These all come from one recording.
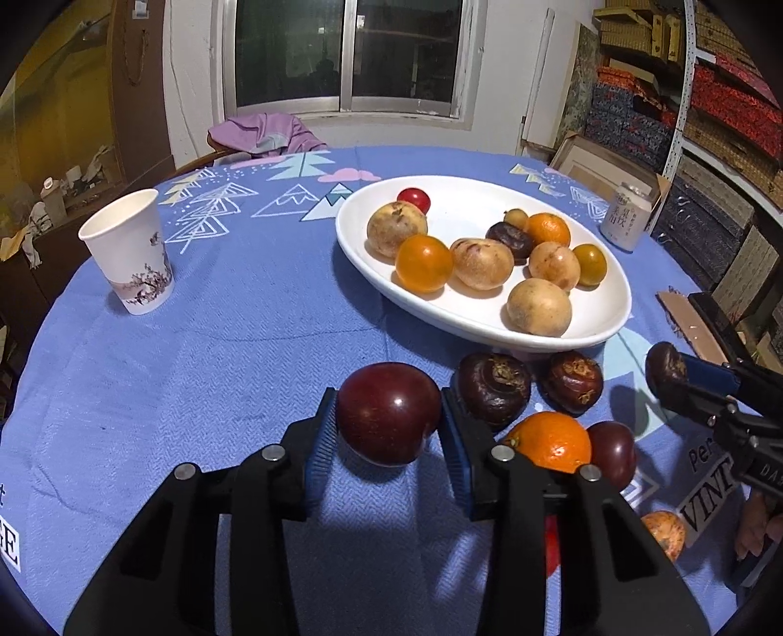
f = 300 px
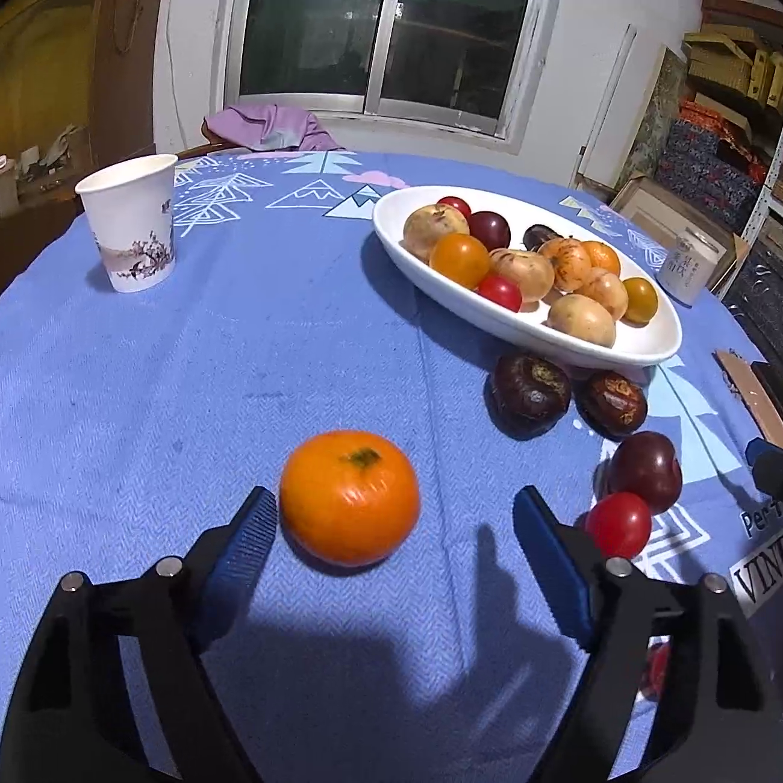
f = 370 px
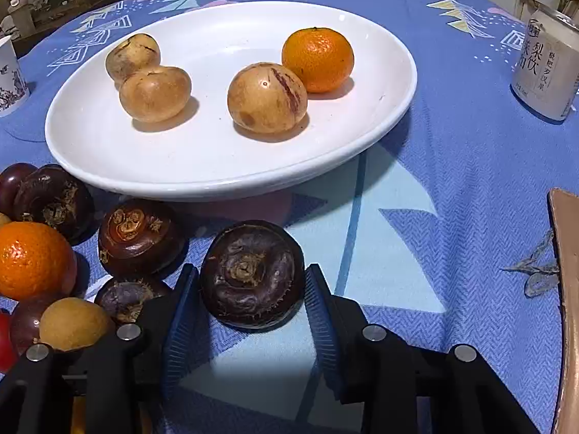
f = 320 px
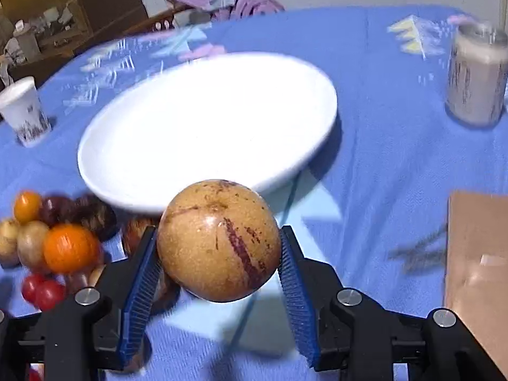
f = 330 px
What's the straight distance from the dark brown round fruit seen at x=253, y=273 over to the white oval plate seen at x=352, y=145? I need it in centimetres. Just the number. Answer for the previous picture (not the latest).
6.3

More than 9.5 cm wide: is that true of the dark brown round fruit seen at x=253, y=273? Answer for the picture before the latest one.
no

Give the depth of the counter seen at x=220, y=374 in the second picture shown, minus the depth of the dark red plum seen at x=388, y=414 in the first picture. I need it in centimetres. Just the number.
7.0

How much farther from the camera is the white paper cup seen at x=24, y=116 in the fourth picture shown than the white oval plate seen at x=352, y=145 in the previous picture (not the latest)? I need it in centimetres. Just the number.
28.8

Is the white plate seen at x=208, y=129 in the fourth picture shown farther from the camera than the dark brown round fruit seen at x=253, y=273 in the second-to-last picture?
yes

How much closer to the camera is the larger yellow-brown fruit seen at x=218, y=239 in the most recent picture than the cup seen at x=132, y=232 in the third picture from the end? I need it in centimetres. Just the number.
7.4

